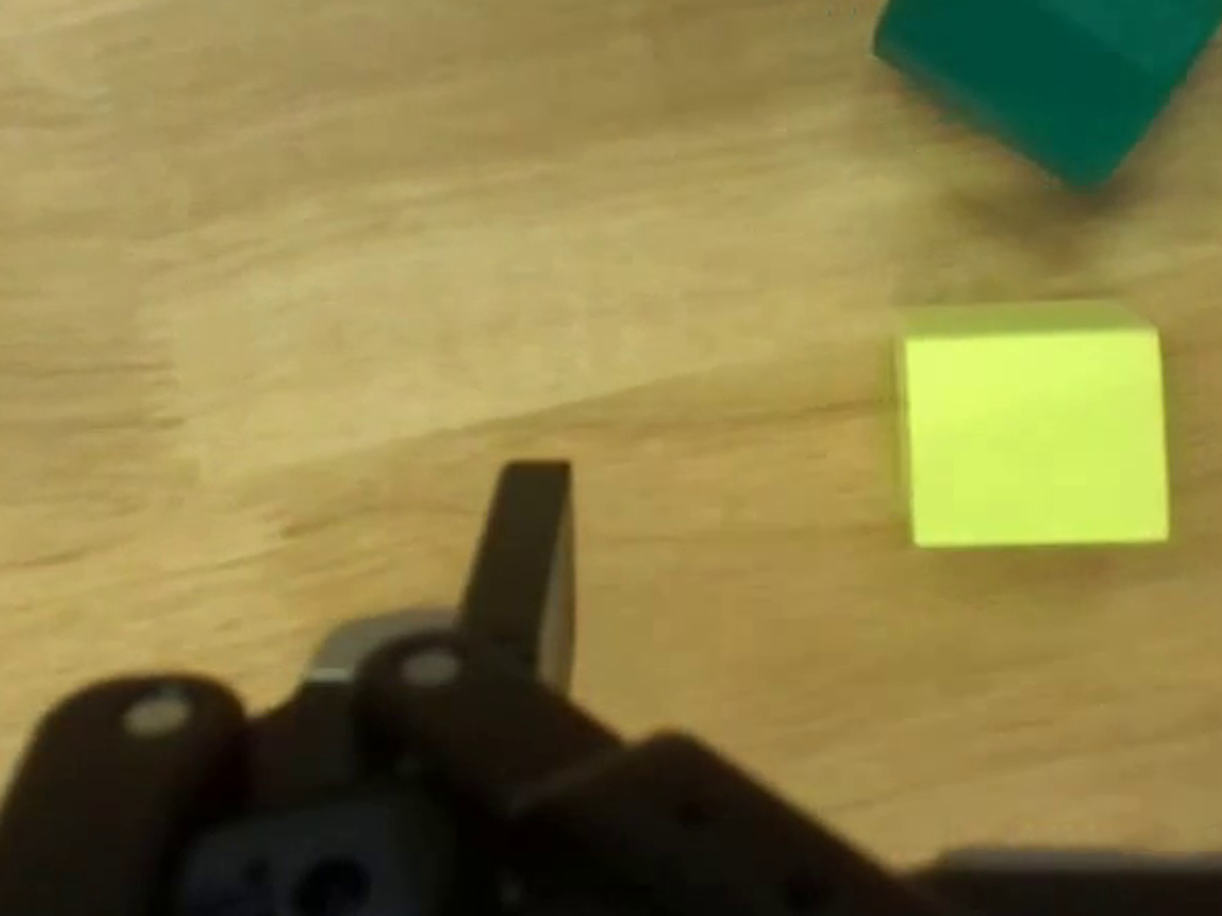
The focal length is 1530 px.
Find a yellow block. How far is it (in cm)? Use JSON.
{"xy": [1037, 434], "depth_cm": 20.5}
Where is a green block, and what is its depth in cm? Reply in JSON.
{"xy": [1068, 3], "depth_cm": 19.7}
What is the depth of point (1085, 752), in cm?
23.3
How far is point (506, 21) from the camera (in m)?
0.241
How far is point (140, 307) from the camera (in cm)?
24.4
